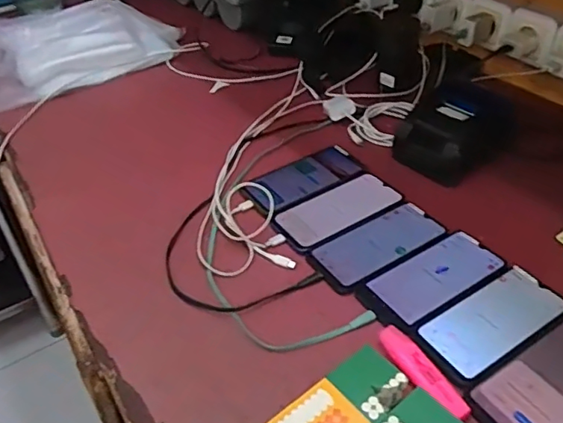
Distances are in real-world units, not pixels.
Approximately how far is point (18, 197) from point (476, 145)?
0.63m

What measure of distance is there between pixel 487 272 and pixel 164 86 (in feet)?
2.18

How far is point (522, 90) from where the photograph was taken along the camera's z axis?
82.2 cm

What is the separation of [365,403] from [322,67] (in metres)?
0.68

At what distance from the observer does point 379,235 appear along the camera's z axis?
2.122 ft

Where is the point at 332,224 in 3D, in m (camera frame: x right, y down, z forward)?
(0.064, 0.016, 0.662)

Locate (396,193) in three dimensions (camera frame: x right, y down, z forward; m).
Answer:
(0.154, -0.024, 0.708)

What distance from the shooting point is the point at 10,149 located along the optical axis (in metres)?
0.86

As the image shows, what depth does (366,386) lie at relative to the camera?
47.2 cm

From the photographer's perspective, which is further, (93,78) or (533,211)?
(93,78)

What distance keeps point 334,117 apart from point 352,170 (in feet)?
0.45

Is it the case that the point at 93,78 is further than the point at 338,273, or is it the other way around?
the point at 93,78

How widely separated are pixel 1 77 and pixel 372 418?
994 millimetres

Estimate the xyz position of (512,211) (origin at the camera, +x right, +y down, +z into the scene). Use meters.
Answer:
(0.289, 0.000, 0.663)

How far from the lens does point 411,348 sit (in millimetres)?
517

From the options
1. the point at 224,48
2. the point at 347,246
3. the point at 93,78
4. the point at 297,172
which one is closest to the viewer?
the point at 347,246

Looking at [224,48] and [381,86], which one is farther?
[224,48]

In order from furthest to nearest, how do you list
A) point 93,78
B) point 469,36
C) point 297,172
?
point 93,78 > point 469,36 > point 297,172

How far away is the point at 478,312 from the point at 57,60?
887 millimetres

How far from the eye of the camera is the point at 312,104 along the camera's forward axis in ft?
2.98

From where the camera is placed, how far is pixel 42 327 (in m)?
1.56

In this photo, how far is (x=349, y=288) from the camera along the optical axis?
1.943 ft

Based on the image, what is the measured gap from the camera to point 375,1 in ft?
3.38
